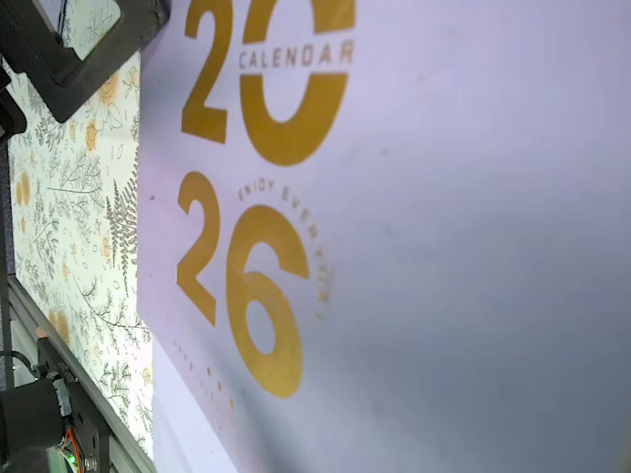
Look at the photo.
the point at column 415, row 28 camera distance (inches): 2.8
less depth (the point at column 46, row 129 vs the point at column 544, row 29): point at column 544, row 29
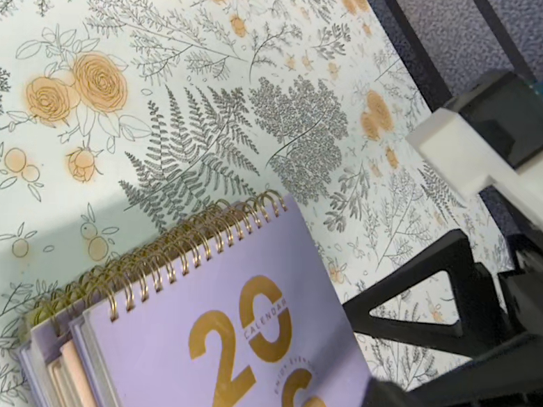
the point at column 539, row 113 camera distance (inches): 8.6
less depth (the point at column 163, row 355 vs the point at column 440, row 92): point at column 163, row 355
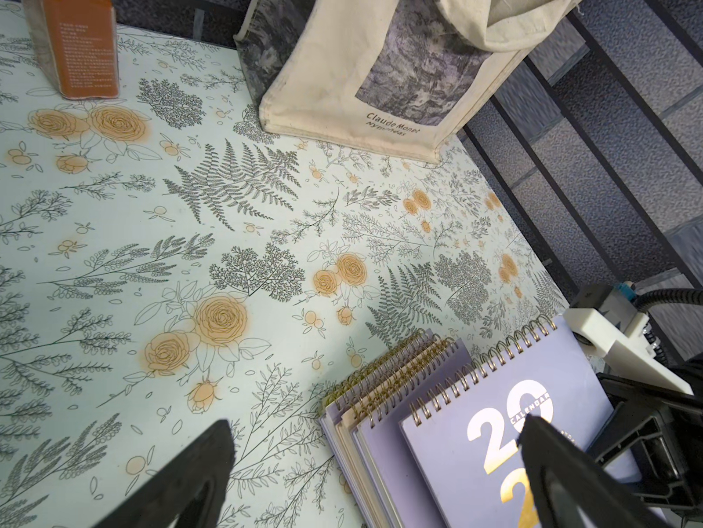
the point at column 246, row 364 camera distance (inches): 9.8
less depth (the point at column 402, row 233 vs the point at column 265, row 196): point at column 265, row 196
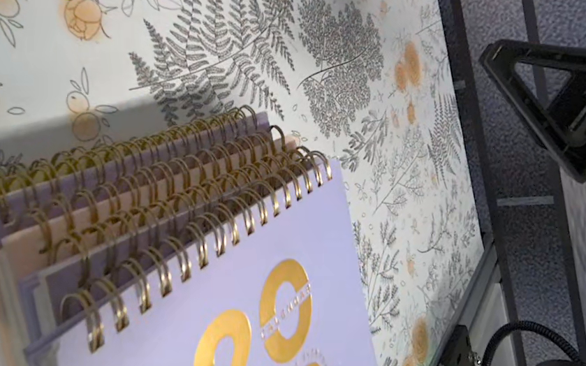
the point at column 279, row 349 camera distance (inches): 7.2
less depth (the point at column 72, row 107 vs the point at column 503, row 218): point at column 72, row 107
